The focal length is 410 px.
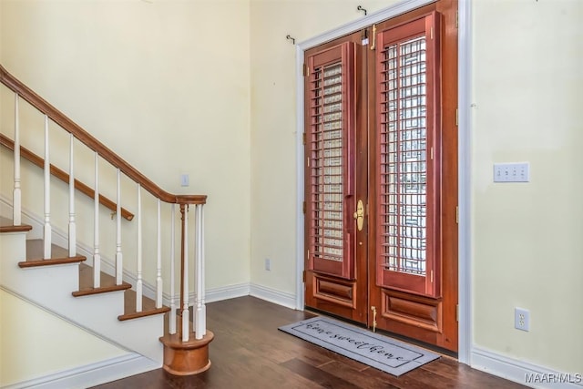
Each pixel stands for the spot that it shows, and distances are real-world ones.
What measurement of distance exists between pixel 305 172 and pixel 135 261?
167 cm

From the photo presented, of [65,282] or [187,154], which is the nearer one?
[65,282]

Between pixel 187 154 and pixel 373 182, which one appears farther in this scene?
pixel 187 154

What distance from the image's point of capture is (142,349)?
8.16 ft

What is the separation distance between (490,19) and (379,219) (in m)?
1.45

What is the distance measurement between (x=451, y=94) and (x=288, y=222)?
73.4 inches

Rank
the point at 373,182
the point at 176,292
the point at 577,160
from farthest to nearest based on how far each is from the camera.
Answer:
1. the point at 176,292
2. the point at 373,182
3. the point at 577,160

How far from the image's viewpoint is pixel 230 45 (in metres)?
4.17

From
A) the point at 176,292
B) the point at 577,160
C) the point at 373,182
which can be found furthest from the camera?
the point at 176,292

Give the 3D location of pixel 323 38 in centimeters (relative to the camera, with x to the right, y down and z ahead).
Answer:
(28, -133, 354)

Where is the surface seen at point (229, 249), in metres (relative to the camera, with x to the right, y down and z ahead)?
(-0.63, 0.55, 4.16)

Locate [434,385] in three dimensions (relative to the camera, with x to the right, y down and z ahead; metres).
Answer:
(0.79, 1.05, 2.29)

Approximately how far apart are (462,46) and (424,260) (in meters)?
1.38

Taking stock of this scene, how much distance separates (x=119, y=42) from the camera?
11.3 ft

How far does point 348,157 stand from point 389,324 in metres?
1.29

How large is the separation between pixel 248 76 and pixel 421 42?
2030 millimetres

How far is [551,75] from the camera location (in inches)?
87.6

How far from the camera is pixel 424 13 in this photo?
277 cm

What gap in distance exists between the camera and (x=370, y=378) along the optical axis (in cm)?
238

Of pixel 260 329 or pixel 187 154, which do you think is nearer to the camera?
pixel 260 329

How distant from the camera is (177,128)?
149 inches

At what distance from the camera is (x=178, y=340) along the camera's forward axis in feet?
8.18

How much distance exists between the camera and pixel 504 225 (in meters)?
2.41
